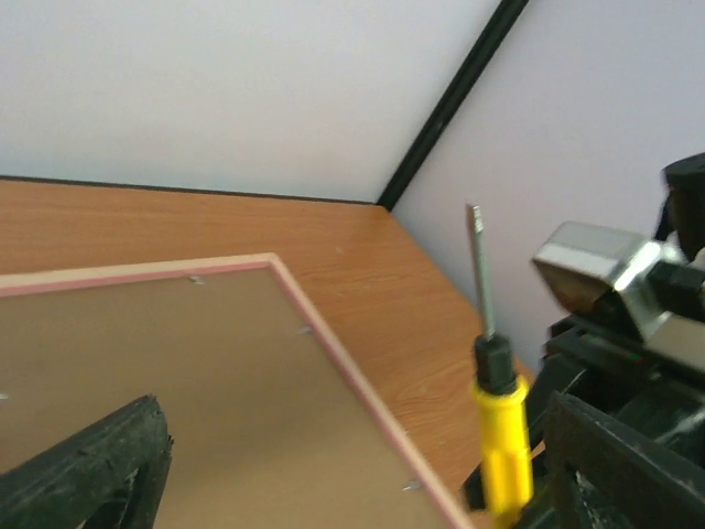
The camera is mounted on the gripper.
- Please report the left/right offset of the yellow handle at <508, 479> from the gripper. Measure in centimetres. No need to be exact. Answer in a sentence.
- In the left-right direction, the yellow handle at <508, 479> is displaced from the claw by 6 cm to the right.
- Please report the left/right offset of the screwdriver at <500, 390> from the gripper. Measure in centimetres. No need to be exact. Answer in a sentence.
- In the left-right direction, the screwdriver at <500, 390> is displaced from the claw by 5 cm to the right.
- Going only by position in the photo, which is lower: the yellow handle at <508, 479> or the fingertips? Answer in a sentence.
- In the photo, the yellow handle at <508, 479> appears lower than the fingertips.
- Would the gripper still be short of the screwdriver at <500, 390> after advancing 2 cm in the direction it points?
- Yes.
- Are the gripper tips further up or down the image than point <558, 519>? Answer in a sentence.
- The gripper tips are further up in the image.
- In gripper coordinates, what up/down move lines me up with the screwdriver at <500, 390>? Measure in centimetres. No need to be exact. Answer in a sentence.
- The TCP, moving up or down in the end effector's frame to center on the screwdriver at <500, 390>, needs to go 3 cm down.
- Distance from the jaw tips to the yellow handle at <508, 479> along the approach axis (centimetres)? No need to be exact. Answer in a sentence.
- Ignoring sideways offset, the yellow handle at <508, 479> is ahead of the fingertips along the gripper's axis by 4 cm.
